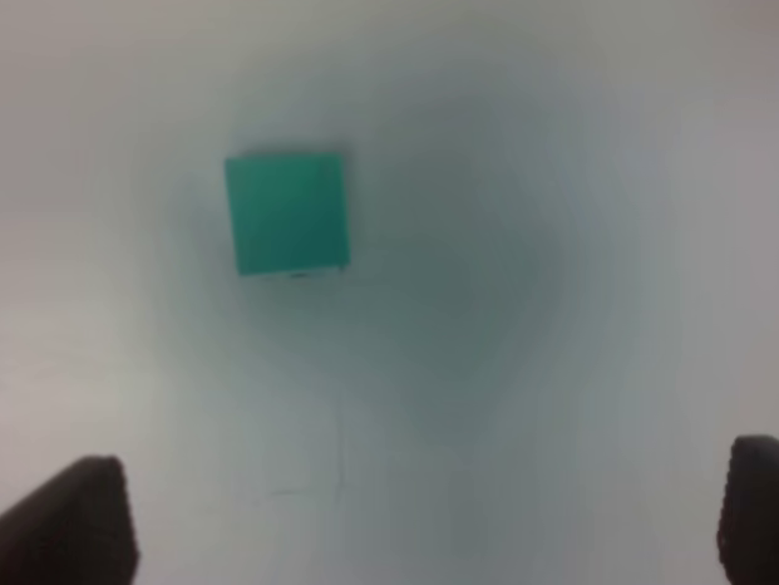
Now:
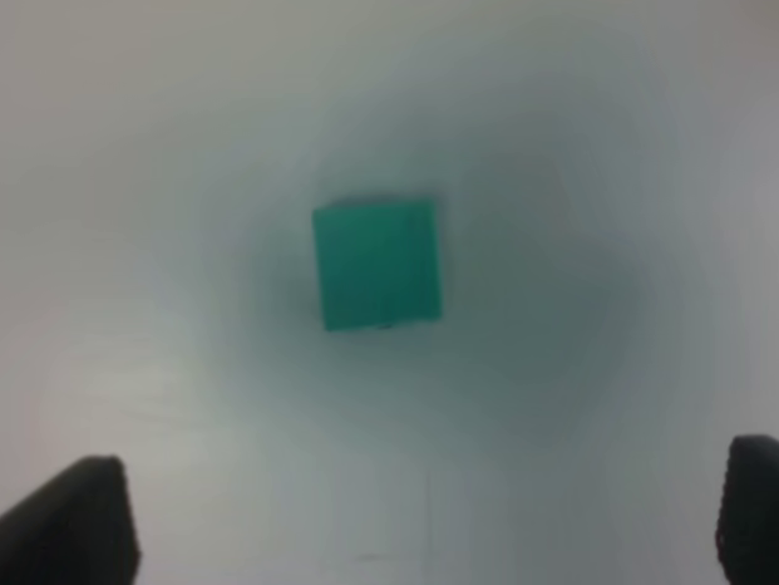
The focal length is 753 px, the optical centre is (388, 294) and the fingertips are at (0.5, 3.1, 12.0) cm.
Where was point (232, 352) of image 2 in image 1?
[144, 294]
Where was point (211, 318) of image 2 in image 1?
[123, 260]
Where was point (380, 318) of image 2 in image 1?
[291, 265]
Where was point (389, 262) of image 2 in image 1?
[299, 211]
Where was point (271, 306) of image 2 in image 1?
[183, 251]
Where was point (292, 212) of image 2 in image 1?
[204, 160]
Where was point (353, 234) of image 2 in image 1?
[263, 182]
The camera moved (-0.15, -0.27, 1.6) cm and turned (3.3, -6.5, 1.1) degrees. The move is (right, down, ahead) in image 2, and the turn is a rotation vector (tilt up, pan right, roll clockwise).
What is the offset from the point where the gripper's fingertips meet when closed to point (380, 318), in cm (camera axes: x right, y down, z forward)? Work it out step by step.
Match in image 1: (291, 265)
Lens distortion: small
Corrected for the turn = (291, 265) rotated by (-3.3, 6.5, -1.1) degrees = (377, 310)
Disparity in y = 310 - 318 = -8 px, too small to triangulate
Depth ≈ 25.2 cm
Right of the camera = (x - centre x) · depth / focal length = (380 - 388) · 25.2 / 753 = -0.3 cm
Down from the camera = (y - centre y) · depth / focal length = (318 - 294) · 25.2 / 753 = 0.8 cm
Offset = (right, down, depth) - fingertips = (-0.3, 0.8, 25.2) - (0.5, 3.1, 12.0) = (-0.8, -2.3, 13.2) cm
Between the fingers? no
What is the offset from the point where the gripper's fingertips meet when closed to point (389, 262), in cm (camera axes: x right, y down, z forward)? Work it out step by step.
Match in image 1: (299, 211)
Lens distortion: small
Corrected for the turn = (299, 211) rotated by (-3.3, 6.5, -1.1) degrees = (384, 256)
Disparity in y = 256 - 262 = -6 px, too small to triangulate
Depth ≈ 25.2 cm
Right of the camera = (x - centre x) · depth / focal length = (389 - 388) · 25.2 / 753 = 0.0 cm
Down from the camera = (y - centre y) · depth / focal length = (262 - 294) · 25.2 / 753 = -1.1 cm
Offset = (right, down, depth) - fingertips = (0.0, -1.1, 25.2) - (0.5, 3.1, 12.0) = (-0.5, -4.2, 13.2) cm
Between the fingers? no
